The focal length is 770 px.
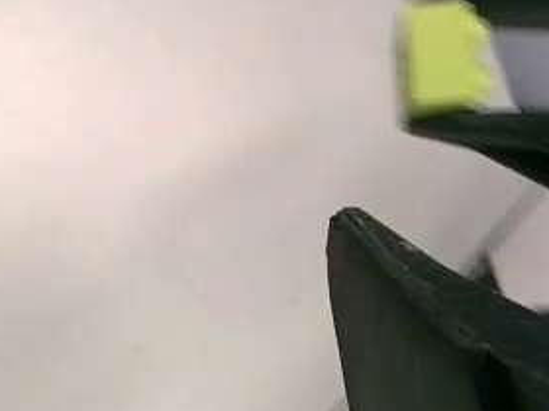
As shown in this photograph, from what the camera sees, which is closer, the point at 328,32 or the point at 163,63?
the point at 163,63

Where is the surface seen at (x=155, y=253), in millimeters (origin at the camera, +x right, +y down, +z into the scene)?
(-77, 31, 496)

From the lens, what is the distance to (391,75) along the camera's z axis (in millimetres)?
670

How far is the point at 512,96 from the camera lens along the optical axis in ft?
2.719

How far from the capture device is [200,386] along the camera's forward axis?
20.42 inches

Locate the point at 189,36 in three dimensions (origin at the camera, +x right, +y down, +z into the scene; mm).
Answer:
(-59, -117, 519)

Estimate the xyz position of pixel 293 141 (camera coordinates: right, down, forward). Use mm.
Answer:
(13, -49, 587)

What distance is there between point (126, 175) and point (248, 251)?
0.114 metres

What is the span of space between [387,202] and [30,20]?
0.343m

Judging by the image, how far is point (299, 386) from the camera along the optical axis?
1.904 feet

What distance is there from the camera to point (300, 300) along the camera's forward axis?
586 millimetres

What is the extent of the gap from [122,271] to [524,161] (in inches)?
11.07

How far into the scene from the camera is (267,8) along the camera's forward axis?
57.2 centimetres

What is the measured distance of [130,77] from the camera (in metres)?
0.485

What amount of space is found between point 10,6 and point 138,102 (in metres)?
0.103

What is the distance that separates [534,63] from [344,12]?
297 millimetres

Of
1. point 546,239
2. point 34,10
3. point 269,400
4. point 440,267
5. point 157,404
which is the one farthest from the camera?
point 546,239

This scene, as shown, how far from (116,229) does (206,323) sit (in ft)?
0.312

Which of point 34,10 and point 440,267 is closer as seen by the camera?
point 440,267

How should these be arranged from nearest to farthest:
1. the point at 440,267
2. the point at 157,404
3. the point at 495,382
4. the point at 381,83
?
the point at 495,382
the point at 440,267
the point at 157,404
the point at 381,83

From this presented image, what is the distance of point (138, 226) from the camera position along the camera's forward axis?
19.15 inches

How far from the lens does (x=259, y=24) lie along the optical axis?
56.6 cm

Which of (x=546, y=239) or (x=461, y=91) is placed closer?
(x=461, y=91)
